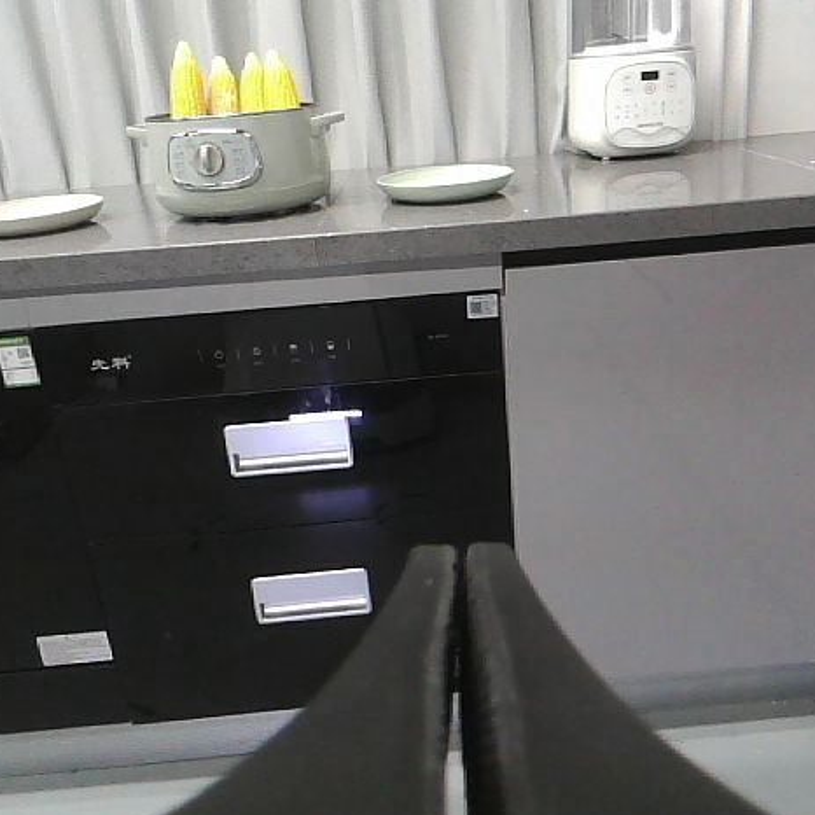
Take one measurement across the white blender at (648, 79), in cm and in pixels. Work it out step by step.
Physical size ~ 20.5 cm
Endpoints: (569, 79), (693, 79)
Size in the image = 693 - 569 = 124 px
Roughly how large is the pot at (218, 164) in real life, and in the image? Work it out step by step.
Physical size ~ 23.2 cm
Endpoints: (152, 169), (328, 156)
Size in the image = sqrt((328 - 152)**2 + (169 - 156)**2) = 176 px
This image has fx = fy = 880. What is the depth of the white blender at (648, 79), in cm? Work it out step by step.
Distance = focal length * physical size / size in the image = 880 * 20.5 / 124 = 145.5 cm
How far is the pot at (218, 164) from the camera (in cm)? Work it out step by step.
Distance = focal length * physical size / size in the image = 880 * 23.2 / 176 = 116.0 cm
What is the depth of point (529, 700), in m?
0.08
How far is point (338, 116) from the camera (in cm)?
121.0
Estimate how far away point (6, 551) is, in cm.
120.7
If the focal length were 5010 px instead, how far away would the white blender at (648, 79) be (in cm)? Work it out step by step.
Distance = focal length * physical size / size in the image = 5010 * 20.5 / 124 = 828.3 cm
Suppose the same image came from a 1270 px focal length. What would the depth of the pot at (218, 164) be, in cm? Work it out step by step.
Distance = focal length * physical size / size in the image = 1270 * 23.2 / 176 = 167.4 cm
